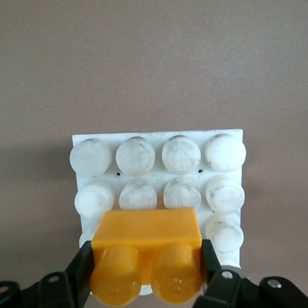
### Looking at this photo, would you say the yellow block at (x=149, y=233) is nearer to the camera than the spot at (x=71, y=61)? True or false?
True

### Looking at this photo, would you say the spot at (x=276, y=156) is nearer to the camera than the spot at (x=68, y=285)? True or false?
False

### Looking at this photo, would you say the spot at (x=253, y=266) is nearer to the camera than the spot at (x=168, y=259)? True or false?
False

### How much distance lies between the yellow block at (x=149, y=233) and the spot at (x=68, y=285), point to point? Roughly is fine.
2 in

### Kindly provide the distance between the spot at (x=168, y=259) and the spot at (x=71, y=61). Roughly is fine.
6 in

